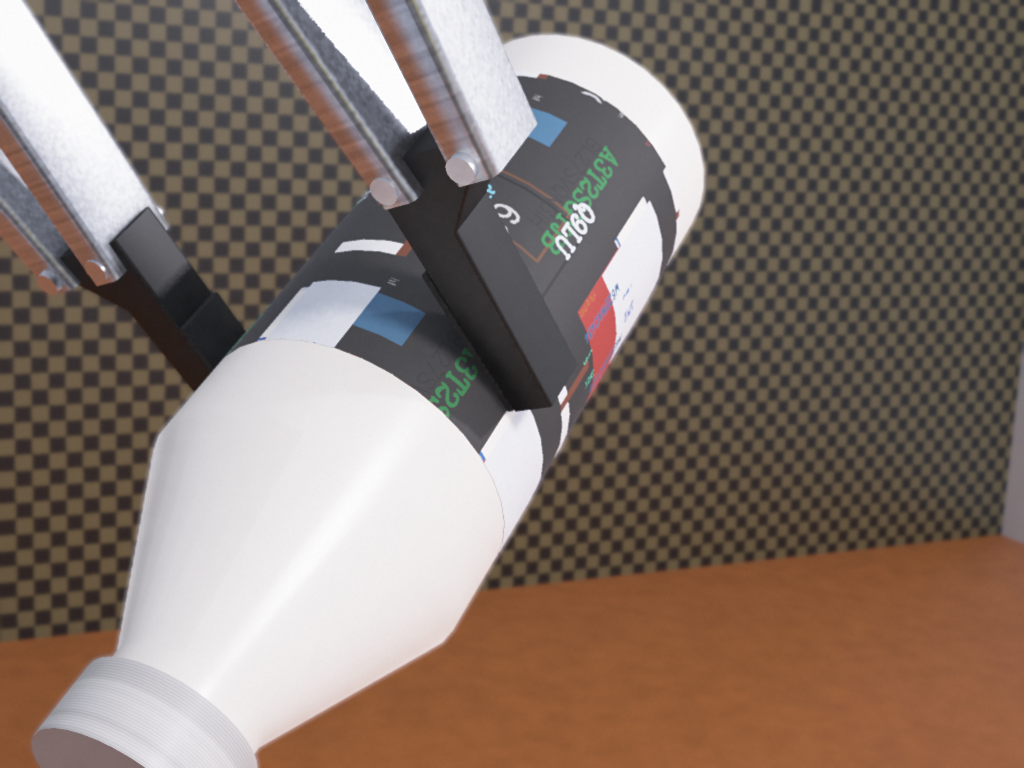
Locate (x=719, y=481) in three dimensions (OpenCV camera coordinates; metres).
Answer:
(0.516, 0.242, 3.585)

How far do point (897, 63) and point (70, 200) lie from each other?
140.50 inches

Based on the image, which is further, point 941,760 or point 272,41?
point 941,760

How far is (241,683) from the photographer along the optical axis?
21.0 centimetres

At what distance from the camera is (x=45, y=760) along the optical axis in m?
0.210

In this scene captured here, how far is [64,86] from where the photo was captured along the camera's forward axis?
24.9cm

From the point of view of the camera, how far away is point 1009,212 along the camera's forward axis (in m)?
3.826

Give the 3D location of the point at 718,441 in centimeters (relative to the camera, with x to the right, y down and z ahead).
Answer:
(51.0, 14.2, 356.1)

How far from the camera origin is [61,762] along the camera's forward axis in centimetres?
20.8

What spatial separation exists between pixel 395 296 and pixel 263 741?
2.91 inches

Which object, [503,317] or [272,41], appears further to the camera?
[503,317]

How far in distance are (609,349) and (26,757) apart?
2371 mm

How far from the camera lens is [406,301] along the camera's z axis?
23.8 cm

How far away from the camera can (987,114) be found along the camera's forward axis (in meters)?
3.732

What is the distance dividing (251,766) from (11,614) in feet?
9.463

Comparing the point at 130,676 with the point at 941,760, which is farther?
the point at 941,760

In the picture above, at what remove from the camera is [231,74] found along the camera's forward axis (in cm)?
288.3
